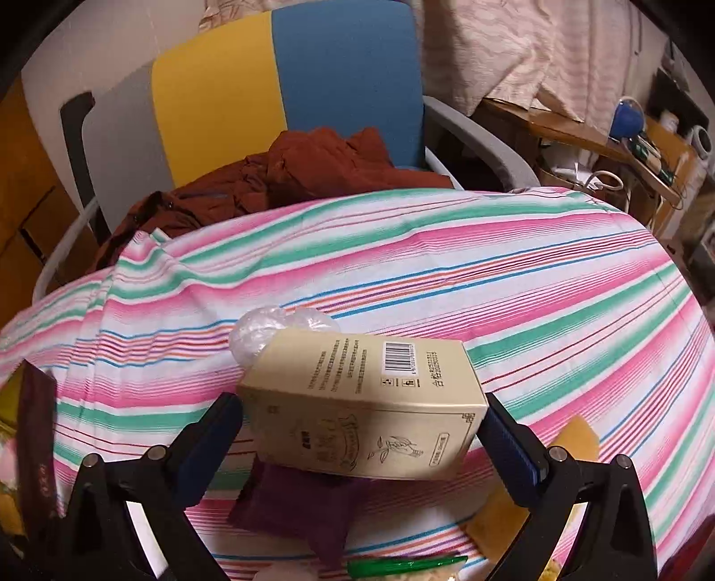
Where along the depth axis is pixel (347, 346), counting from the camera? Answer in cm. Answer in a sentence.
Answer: The distance between the lens and pixel (347, 346) is 12.5 cm.
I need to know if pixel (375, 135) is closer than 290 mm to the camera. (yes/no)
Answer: no
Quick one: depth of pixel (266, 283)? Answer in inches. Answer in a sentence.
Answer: The depth of pixel (266, 283) is 8.3 in.
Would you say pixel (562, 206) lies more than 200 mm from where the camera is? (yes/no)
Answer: yes
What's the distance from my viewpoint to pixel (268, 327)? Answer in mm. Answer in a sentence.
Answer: From the viewpoint of this photo, pixel (268, 327) is 151 mm away.
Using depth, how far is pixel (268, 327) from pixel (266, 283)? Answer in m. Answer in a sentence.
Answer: The vector from pixel (268, 327) to pixel (266, 283) has a length of 0.070 m.
